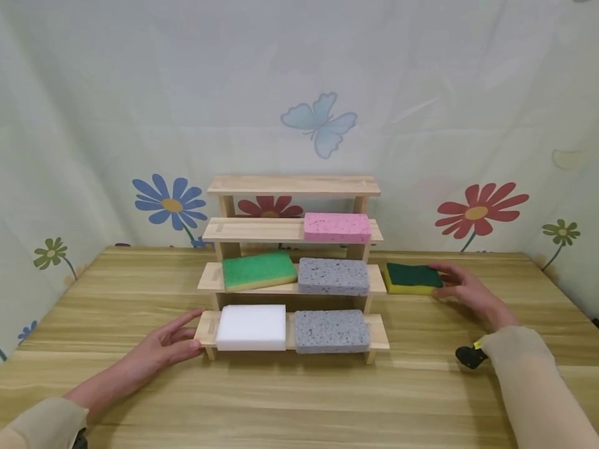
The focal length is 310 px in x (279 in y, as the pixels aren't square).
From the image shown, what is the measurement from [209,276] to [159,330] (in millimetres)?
116

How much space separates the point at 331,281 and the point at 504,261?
0.49m

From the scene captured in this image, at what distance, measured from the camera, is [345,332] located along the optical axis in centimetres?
45.3

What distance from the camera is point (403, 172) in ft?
1.91

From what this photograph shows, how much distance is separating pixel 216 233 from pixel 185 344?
0.19 m

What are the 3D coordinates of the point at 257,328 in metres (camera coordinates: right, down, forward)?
(-0.060, 0.167, 0.441)

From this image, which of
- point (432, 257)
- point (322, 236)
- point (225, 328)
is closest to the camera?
point (225, 328)

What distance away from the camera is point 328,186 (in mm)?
532

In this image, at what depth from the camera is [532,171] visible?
0.58m

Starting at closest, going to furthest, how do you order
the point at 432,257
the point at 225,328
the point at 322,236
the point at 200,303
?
the point at 225,328, the point at 322,236, the point at 200,303, the point at 432,257

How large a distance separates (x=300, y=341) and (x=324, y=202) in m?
0.31

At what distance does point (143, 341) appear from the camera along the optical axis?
17.60 inches

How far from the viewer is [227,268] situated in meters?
0.49

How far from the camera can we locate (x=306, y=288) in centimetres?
46.5

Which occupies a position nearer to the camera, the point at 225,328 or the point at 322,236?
the point at 225,328

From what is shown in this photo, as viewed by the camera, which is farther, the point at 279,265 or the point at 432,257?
the point at 432,257

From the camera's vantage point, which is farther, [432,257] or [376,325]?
[432,257]

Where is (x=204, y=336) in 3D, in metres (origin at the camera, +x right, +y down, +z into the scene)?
(-0.147, 0.191, 0.464)

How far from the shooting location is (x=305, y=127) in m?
0.52

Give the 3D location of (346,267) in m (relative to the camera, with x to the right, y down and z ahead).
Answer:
(0.076, 0.076, 0.492)

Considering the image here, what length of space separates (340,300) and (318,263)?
160 mm

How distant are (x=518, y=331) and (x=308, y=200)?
41.0cm

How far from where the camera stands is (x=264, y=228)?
519 mm
